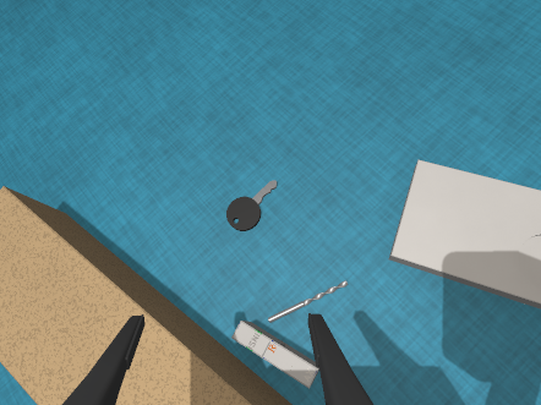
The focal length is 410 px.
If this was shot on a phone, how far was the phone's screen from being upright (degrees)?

70

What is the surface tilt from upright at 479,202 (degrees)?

90

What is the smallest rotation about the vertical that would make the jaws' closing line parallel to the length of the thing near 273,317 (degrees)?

23

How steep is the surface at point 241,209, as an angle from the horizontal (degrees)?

0

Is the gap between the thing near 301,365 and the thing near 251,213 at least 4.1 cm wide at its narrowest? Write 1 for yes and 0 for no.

1

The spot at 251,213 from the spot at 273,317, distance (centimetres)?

7.1

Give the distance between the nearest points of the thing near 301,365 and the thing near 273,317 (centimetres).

0.6

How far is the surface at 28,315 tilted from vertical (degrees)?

90

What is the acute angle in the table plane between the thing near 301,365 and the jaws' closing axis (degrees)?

31

